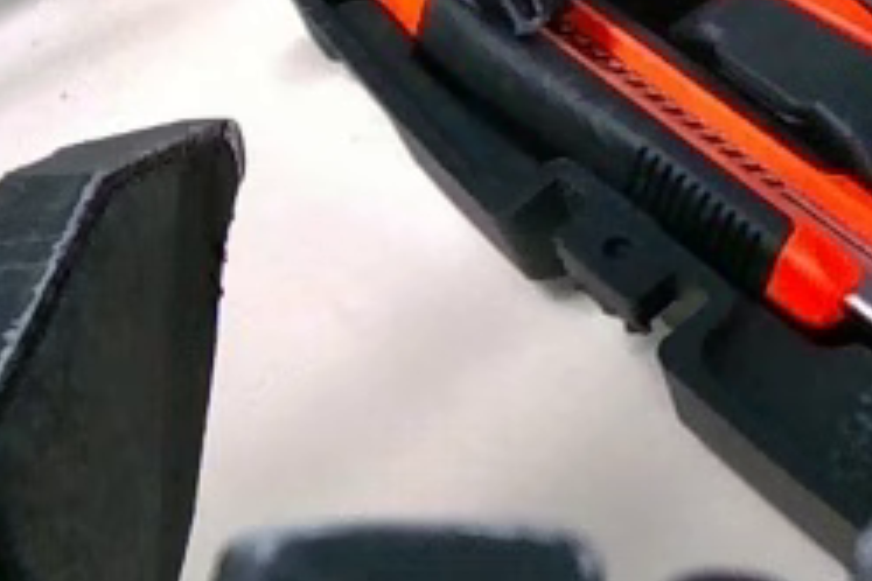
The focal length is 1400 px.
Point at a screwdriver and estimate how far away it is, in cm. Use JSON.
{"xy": [789, 229], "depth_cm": 22.1}
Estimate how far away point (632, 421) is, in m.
0.232
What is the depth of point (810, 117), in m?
0.245
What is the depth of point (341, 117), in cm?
27.8
